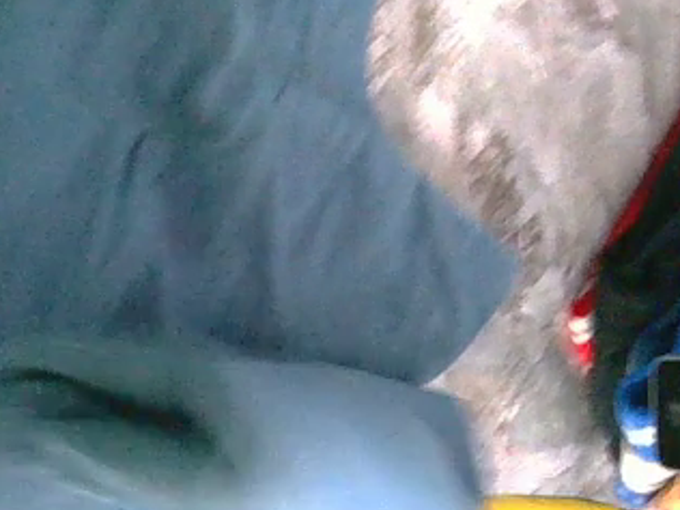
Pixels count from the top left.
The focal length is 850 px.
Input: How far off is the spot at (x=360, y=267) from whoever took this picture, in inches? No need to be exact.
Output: about 11 in
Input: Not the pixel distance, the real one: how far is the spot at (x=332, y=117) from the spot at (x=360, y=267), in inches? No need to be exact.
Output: about 2 in
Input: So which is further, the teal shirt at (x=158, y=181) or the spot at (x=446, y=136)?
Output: the spot at (x=446, y=136)
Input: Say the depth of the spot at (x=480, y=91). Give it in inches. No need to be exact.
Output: about 12 in
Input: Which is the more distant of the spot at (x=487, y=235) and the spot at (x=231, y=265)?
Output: the spot at (x=487, y=235)
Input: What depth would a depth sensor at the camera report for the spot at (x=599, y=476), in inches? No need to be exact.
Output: about 27 in
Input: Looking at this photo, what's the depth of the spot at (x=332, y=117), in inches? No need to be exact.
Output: about 9 in
